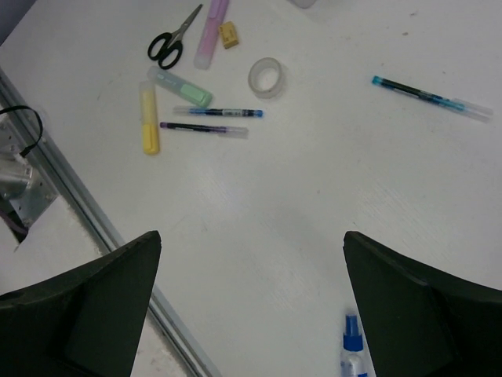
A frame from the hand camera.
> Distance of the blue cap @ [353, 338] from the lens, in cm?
35.5
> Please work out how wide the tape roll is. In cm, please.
5.0
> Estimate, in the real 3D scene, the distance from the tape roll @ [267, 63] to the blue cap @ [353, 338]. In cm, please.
37.1
